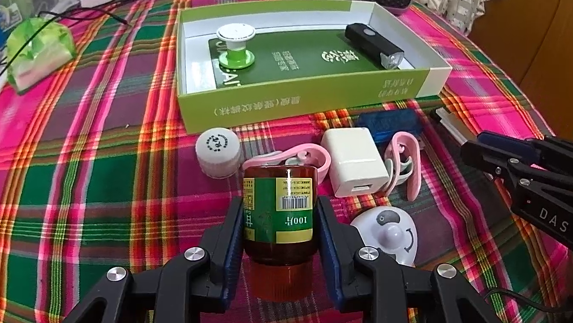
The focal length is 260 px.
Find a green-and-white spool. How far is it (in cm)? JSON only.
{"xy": [236, 45], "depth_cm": 21.2}
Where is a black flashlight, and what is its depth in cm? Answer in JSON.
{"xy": [372, 45], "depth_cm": 24.4}
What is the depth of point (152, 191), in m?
0.146
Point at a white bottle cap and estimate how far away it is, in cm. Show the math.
Pixel: (217, 152)
Edge pixels: (214, 127), (224, 178)
Apparent size = sqrt((224 - 214)^2 + (178 - 127)^2) = 52 px
Real size: about 3.1 cm
Depth = focal length * real size / apparent size = 260 * 3.1 / 52 = 15.5 cm
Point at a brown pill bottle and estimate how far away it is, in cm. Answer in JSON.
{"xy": [279, 217], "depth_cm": 9.3}
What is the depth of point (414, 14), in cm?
38.8
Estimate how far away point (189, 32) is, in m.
0.256
